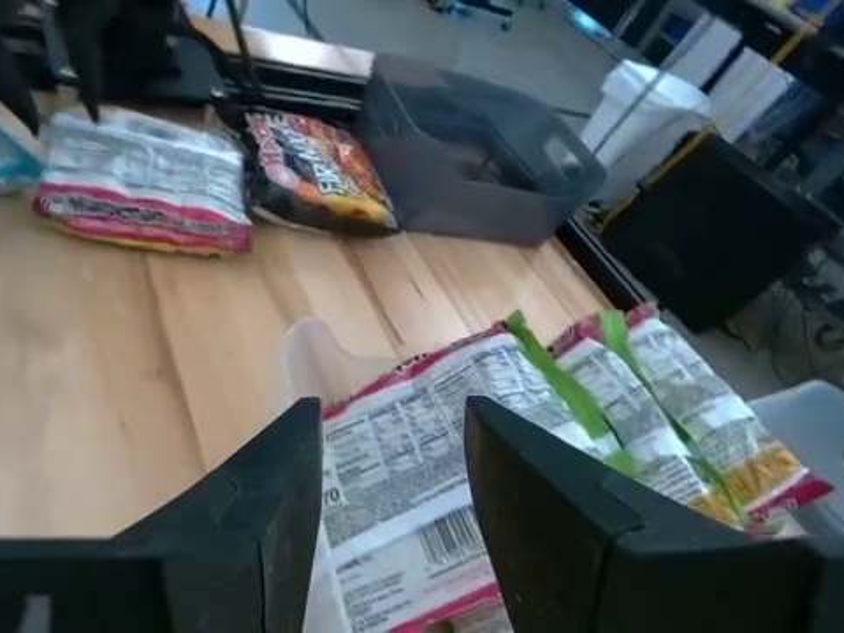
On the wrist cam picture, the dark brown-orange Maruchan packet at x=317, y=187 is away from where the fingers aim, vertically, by 0.5 cm up.
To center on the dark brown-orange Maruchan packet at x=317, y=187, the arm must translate left.
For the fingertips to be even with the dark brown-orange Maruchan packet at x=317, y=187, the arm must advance 30.3 cm.
